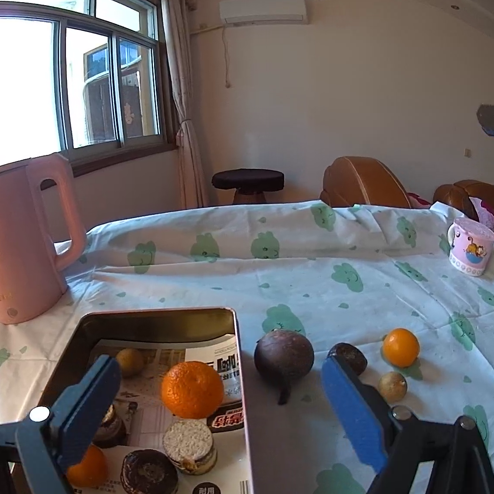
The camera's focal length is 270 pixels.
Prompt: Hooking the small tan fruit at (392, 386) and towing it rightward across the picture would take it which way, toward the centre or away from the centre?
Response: Away from the centre.

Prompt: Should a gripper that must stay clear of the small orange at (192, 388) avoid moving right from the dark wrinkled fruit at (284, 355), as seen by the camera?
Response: No.

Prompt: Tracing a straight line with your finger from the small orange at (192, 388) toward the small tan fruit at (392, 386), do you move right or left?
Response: Right.

